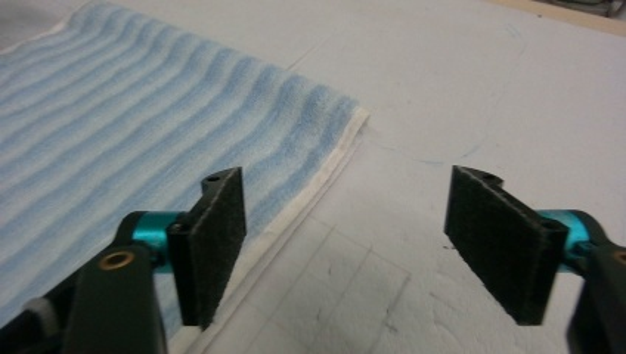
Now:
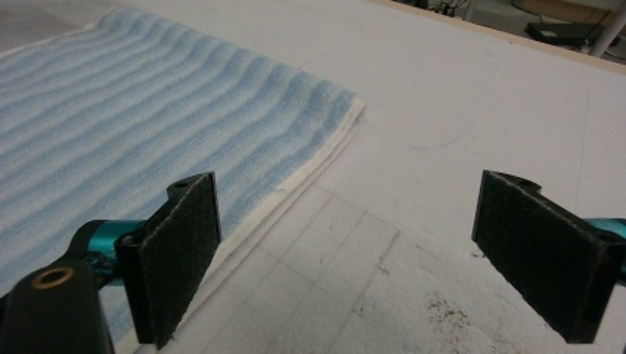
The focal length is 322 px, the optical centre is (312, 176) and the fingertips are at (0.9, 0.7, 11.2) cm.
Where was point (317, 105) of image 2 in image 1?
[312, 117]
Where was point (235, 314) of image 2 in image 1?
out of view
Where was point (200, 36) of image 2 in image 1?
[178, 34]
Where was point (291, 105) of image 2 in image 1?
[282, 117]
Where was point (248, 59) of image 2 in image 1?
[233, 61]
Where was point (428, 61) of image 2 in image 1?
[443, 47]
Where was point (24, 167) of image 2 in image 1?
out of view
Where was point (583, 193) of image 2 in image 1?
out of view
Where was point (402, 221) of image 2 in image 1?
[413, 262]
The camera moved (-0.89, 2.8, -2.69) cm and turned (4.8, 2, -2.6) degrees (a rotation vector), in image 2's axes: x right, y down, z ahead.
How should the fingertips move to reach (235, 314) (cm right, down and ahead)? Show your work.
In image 1: out of view, so can't triangulate
Depth ≈ 13.2 cm
Right of the camera = (x - centre x) * depth / focal length = (235 - 312) * 13.2 / 322 = -3.2 cm
Down from the camera = (y - centre y) * depth / focal length = (314 - 176) * 13.2 / 322 = 5.7 cm
From the fingertips = (right, down, depth) - fingertips = (-3.2, 5.7, 13.2) - (0.9, 0.7, 11.2) = (-4.1, 5.0, 2.0) cm
Between the fingers? no
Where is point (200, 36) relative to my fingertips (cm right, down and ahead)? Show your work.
In image 1: (178, 34)
Lens distortion: small
Corrected for the turn = (178, 34) rotated by (-4.8, -2, 2.6) degrees = (175, 57)
Shift in x = 175 - 200 = -25 px
Pixels from centre = 175 - 312 = -137 px
Depth = (focal length * move right - pixels from centre * move ahead) / shift = (322 * (-0.89) - (-137) * (-2.69)) / (-25) = (-286.58 - 368.53) / (-25) = -655.11 / (-25) = 26.2 cm
Right of the camera = (x - centre x) * depth / focal length = (200 - 312) * 26.2 / 322 = -9.1 cm
Down from the camera = (y - centre y) * depth / focal length = (36 - 176) * 26.2 / 322 = -11.4 cm
From the fingertips = (right, down, depth) - fingertips = (-9.1, -11.4, 26.2) - (0.9, 0.7, 11.2) = (-10.0, -12.1, 15.0) cm
Between the fingers? no
